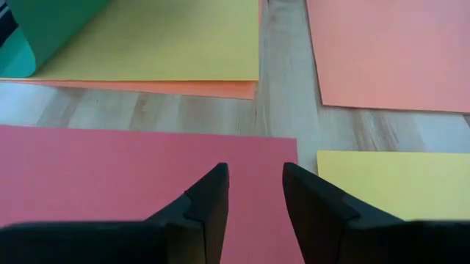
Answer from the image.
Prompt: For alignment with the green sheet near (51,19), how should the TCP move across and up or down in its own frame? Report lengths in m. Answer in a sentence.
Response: The alignment correction needed for the green sheet near (51,19) in gripper coordinates is 0.198 metres to the left and 0.084 metres up.

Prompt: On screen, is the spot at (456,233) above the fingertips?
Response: No.

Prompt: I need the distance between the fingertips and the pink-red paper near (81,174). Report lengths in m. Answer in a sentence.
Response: I'd put it at 0.161 metres.

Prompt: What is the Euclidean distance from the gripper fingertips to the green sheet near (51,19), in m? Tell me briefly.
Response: 0.272 metres.

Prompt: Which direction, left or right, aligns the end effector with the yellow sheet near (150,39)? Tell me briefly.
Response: Left for the yellow sheet near (150,39).

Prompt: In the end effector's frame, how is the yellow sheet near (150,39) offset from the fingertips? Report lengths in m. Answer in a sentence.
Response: It's 0.114 metres to the left, 0.065 metres up and 0.209 metres forward.

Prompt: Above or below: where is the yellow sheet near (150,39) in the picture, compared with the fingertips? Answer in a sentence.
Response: The yellow sheet near (150,39) appears above the fingertips in the picture.

